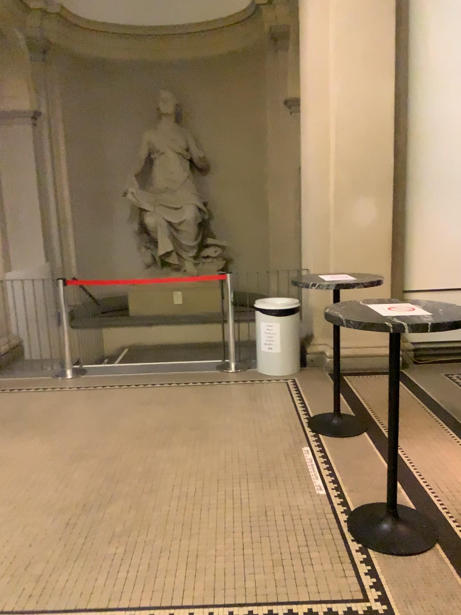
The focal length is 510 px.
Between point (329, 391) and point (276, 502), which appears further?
point (329, 391)

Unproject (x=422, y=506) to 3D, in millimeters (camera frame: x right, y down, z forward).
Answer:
(1028, 1097, 2725)

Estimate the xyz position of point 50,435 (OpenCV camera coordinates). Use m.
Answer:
(-1.34, 1.00, 3.83)

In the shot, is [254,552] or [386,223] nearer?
[254,552]

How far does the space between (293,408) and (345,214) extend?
6.56 feet

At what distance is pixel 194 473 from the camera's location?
3178 mm

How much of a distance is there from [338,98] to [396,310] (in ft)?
10.4

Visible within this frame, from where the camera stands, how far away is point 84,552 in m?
2.46

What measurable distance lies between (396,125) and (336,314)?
337 cm

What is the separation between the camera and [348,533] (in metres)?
2.48

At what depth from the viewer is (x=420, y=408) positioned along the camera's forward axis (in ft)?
13.3

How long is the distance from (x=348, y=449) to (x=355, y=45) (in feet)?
11.8

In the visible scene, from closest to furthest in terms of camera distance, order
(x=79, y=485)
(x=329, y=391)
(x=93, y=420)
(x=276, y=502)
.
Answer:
(x=276, y=502), (x=79, y=485), (x=93, y=420), (x=329, y=391)

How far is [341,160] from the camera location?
4871 millimetres

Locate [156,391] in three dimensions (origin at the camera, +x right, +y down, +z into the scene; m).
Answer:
(-0.68, 0.84, 4.73)

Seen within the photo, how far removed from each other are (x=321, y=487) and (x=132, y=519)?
1070mm

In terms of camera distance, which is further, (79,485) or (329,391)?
(329,391)

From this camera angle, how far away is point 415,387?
175 inches

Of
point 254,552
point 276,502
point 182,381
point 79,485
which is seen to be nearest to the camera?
point 254,552

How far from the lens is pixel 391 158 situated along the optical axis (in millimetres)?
4906

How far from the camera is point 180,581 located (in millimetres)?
2244

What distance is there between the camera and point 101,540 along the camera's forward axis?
2.54 meters

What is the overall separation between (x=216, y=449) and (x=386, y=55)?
3.83 m
